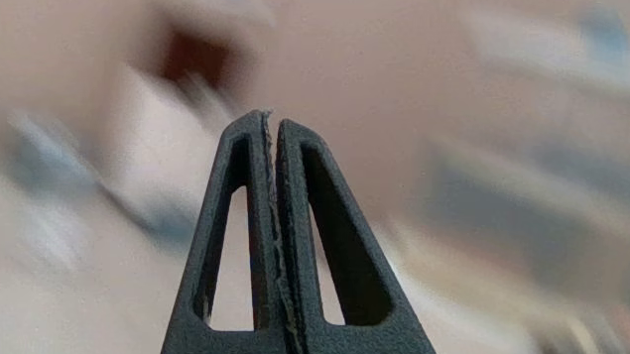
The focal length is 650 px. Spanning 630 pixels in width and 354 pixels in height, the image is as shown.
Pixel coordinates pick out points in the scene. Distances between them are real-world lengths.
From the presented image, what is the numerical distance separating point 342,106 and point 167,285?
0.80 meters

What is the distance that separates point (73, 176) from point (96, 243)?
0.18 m

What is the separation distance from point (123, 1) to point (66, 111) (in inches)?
10.45

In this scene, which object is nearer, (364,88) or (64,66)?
(64,66)

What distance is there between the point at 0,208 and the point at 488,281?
0.79 metres

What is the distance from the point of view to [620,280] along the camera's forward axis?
51.0 centimetres

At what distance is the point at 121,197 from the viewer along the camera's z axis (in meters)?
1.20

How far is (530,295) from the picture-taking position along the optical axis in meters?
0.50

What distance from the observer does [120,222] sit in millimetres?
1110

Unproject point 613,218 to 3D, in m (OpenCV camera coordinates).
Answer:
(0.204, 0.028, 0.493)

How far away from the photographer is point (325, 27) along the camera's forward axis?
156.5 cm

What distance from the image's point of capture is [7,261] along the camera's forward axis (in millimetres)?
829

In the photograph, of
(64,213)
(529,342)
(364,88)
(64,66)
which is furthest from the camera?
(364,88)

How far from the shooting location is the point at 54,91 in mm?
1306

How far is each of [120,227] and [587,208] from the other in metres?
0.80

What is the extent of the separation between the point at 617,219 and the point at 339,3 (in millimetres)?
1170

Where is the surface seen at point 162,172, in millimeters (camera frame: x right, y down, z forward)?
(-286, -10, 1187)

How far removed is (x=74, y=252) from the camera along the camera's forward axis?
84.8cm

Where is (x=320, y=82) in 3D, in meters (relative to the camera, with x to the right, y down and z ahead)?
(0.009, -0.227, 1.573)

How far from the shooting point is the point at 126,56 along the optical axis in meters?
1.36

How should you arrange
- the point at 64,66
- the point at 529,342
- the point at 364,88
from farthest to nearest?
1. the point at 364,88
2. the point at 64,66
3. the point at 529,342

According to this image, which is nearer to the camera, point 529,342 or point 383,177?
point 529,342
